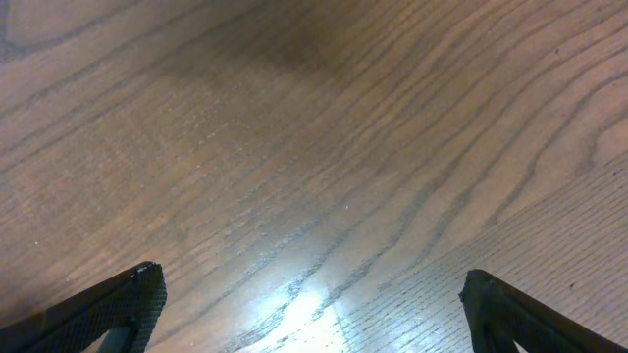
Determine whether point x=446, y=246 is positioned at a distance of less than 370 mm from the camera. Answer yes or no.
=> Yes
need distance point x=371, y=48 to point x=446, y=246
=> About 134 mm
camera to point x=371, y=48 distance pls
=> About 191 mm
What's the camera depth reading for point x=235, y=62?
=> About 193 mm
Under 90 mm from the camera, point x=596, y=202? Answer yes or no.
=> No
